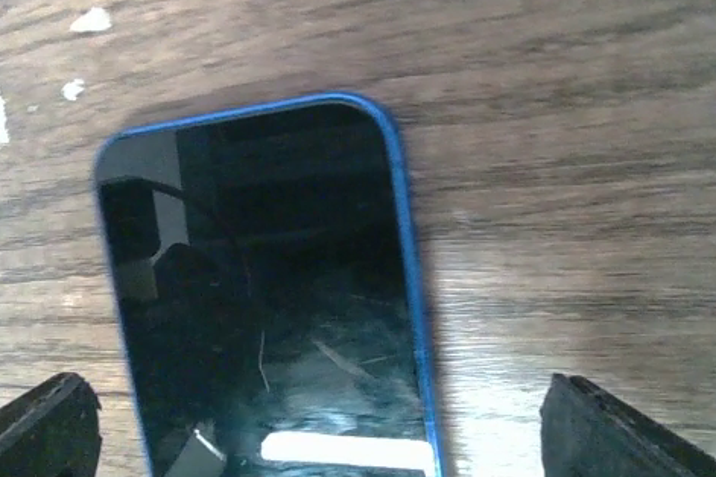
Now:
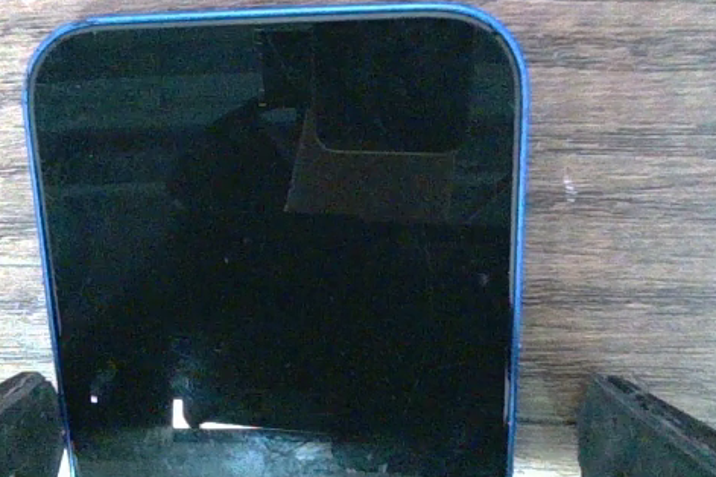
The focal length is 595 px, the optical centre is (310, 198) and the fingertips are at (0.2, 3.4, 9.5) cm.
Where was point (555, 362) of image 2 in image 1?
[477, 361]
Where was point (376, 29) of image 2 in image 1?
[288, 117]
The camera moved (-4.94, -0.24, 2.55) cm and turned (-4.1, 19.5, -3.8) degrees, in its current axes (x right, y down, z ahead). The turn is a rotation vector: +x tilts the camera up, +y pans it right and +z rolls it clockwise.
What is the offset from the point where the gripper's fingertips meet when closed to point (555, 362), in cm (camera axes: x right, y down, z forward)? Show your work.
Match in image 1: (477, 361)
Lens distortion: small
Corrected for the turn = (477, 361) rotated by (4.1, -19.5, 3.8) degrees = (260, 315)
Parallax in x = 260 - 555 = -295 px
Pixels from centre = 260 - 310 = -50 px
Depth = (focal length × move right - pixels from centre × move ahead) / parallax = (595 × (-4.94) - (-50) × 2.55) / (-295) = (-2939.3 - (-127.5)) / (-295) = -2811.8 / (-295) = 9.5 cm
Right of the camera = (x - centre x) × depth / focal length = (555 - 310) × 9.5 / 595 = 3.9 cm
Down from the camera = (y - centre y) × depth / focal length = (362 - 198) × 9.5 / 595 = 2.6 cm
Offset = (right, down, depth) - fingertips = (3.9, 2.6, 9.5) - (0.2, 3.4, 9.5) = (3.7, -0.8, 0.0) cm
Between the fingers? maybe
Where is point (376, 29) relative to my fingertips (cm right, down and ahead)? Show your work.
Match in image 1: (288, 117)
Lens distortion: small
Corrected for the turn = (288, 117) rotated by (4.1, -19.5, 3.8) degrees = (80, 57)
Parallax in x = 80 - 376 = -296 px
Pixels from centre = 80 - 310 = -230 px
Depth = (focal length × move right - pixels from centre × move ahead) / parallax = (595 × (-4.94) - (-230) × 2.55) / (-296) = (-2939.3 - (-586.5)) / (-296) = -2352.8 / (-296) = 7.9 cm
Right of the camera = (x - centre x) × depth / focal length = (376 - 310) × 7.9 / 595 = 0.9 cm
Down from the camera = (y - centre y) × depth / focal length = (29 - 198) × 7.9 / 595 = -2.2 cm
Offset = (right, down, depth) - fingertips = (0.9, -2.2, 7.9) - (0.2, 3.4, 9.5) = (0.7, -5.6, -1.6) cm
Between the fingers? no
